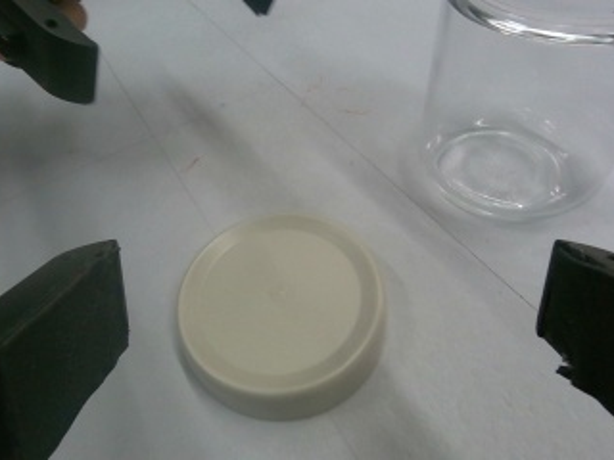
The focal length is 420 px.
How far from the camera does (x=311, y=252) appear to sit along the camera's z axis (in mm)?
173

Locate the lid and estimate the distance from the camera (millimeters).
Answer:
(284, 313), 156 millimeters

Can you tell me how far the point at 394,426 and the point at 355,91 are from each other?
202 millimetres

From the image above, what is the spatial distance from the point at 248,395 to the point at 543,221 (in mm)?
153

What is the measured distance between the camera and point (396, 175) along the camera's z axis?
0.222m

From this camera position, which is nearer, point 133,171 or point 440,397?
point 440,397

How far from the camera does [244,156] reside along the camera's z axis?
0.787 ft

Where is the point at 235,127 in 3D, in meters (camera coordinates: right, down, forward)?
(-0.045, -0.063, 0.256)

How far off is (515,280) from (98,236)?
7.81 inches

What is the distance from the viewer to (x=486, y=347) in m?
0.162

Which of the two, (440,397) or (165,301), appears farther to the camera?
(165,301)

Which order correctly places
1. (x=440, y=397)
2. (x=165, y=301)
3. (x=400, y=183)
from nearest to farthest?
(x=440, y=397), (x=165, y=301), (x=400, y=183)

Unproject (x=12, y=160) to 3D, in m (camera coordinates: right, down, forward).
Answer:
(-0.184, -0.044, 0.253)

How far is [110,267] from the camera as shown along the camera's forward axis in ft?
0.260

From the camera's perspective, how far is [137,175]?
0.776ft

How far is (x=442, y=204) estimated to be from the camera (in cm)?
20.7

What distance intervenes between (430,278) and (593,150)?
0.117 metres

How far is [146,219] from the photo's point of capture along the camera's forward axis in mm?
215
